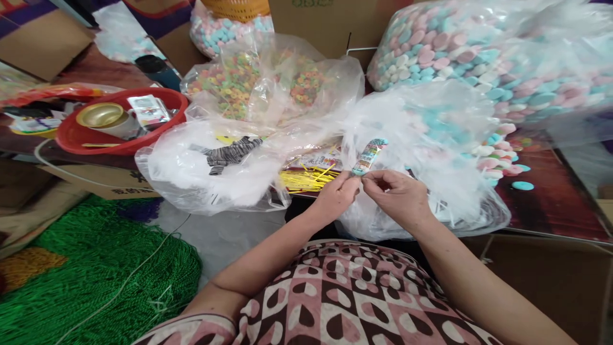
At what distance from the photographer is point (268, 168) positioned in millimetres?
301

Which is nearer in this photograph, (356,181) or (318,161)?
(356,181)

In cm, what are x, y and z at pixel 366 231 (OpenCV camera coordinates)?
(11.9, 14.9, 28.9)

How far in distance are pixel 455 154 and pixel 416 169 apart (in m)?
0.070

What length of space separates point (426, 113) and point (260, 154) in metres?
0.316

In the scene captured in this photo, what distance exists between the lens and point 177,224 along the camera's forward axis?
94.3cm

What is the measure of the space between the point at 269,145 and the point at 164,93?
1.271 feet

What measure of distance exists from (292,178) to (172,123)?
1.031 ft

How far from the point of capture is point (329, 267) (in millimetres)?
237

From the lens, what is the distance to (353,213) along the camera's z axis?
28.7 centimetres

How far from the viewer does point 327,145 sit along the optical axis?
40.9 cm

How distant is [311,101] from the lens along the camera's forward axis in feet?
1.486

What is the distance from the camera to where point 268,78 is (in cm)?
39.5

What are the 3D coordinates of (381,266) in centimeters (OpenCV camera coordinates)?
(12.6, 20.2, 24.4)

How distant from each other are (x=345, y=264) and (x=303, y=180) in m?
0.211

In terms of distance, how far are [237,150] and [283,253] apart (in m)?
0.259

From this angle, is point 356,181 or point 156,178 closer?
point 356,181

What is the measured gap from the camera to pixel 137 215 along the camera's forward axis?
965 mm

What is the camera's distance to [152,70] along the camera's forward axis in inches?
17.15

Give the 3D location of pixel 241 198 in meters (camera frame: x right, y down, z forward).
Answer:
(-0.126, 0.069, 0.300)
